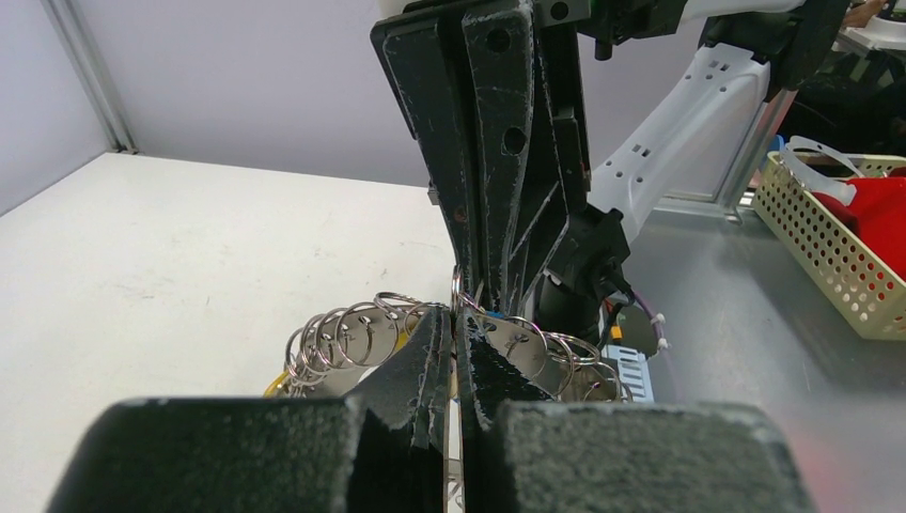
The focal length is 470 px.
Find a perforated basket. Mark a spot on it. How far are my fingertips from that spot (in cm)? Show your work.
Where the fingertips would meet: pixel (454, 317), depth ≈ 14.9 cm
Perforated basket: pixel (854, 278), depth ≈ 50.9 cm
Forward = object depth − fingertip depth = 50.9 − 14.9 = 36.0 cm
Right of the fingertips ≈ 44.1 cm
Down from the fingertips ≈ 0.2 cm
Distance = √(forward² + right² + down²) = √(36.0² + 44.1² + 0.2²) = 56.9 cm
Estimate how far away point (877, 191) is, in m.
0.542
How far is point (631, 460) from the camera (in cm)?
3.1
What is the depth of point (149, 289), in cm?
51.2
